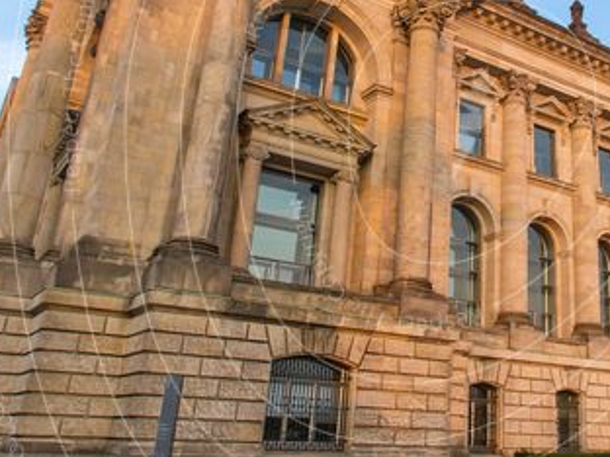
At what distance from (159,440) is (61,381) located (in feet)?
27.0

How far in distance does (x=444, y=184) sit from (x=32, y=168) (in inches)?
414

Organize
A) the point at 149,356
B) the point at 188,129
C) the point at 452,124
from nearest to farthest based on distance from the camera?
the point at 149,356
the point at 188,129
the point at 452,124

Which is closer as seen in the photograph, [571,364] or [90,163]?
[90,163]

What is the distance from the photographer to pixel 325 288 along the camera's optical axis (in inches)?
721

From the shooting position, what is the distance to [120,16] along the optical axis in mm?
19920

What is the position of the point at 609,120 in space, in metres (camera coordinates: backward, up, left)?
(-27.24, 4.48, -12.55)

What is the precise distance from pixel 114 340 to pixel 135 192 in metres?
3.51

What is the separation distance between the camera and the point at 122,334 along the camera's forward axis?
1676cm

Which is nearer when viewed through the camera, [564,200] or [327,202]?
[327,202]

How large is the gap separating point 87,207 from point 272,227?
14.9ft

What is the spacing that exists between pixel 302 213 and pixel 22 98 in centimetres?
764

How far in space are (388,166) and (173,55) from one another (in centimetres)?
639

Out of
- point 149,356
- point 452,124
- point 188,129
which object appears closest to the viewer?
point 149,356

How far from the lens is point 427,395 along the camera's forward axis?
58.3ft

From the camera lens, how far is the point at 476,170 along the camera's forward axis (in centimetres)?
2403

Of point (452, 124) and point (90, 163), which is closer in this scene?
point (90, 163)

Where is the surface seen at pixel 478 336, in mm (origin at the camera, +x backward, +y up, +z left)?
(-21848, -3410, -5457)

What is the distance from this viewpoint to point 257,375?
1634 cm

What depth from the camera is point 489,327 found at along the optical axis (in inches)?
885

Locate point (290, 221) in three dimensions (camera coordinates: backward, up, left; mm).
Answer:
(-20128, 222, 267)

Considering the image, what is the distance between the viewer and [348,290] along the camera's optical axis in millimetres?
19278

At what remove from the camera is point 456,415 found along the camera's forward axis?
19.8 meters
